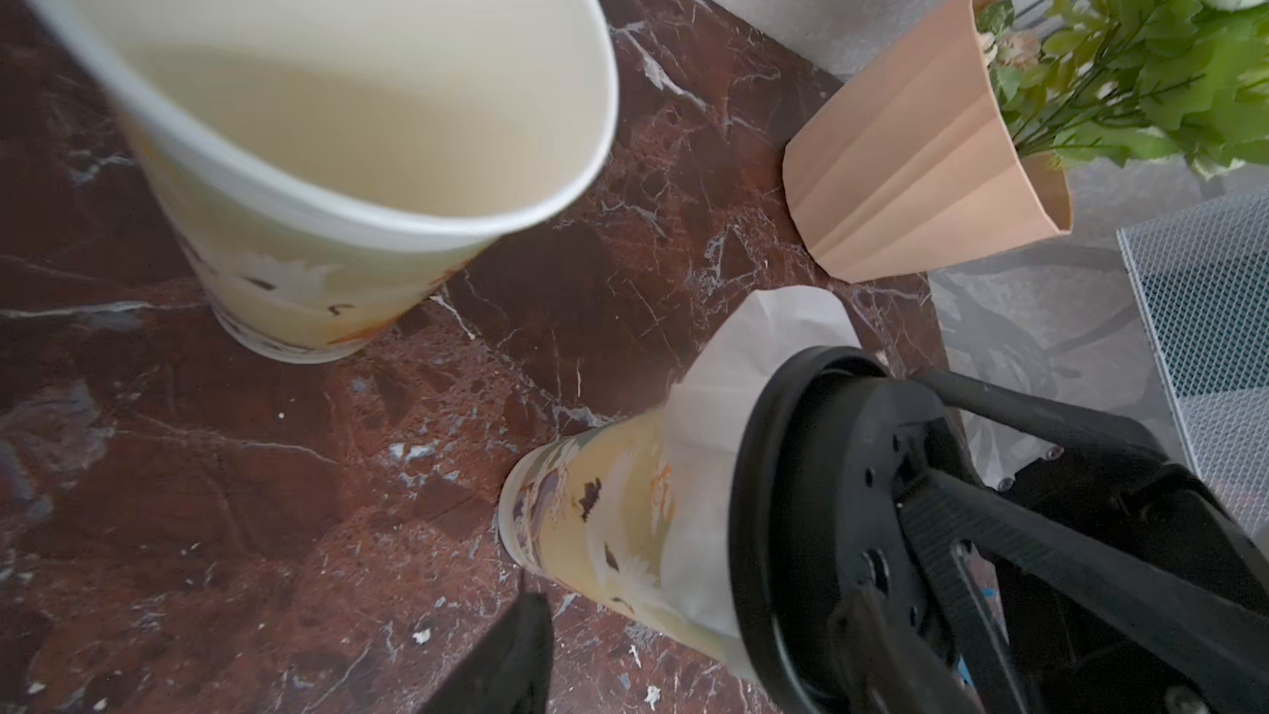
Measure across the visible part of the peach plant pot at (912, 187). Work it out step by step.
True size ≈ 17.6 cm
Edges: (786, 194), (1000, 113)
Size in pixels = sqrt((1000 - 786)^2 + (194 - 113)^2) = 229 px
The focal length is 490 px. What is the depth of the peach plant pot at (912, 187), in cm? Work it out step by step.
Depth = focal length * true size / size in pixels = 490 * 17.6 / 229 = 37.7 cm
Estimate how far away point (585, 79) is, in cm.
11.6
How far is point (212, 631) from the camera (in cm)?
16.7
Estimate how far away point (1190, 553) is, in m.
0.137
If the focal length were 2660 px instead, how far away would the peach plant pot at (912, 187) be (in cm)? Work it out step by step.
Depth = focal length * true size / size in pixels = 2660 * 17.6 / 229 = 204.4 cm
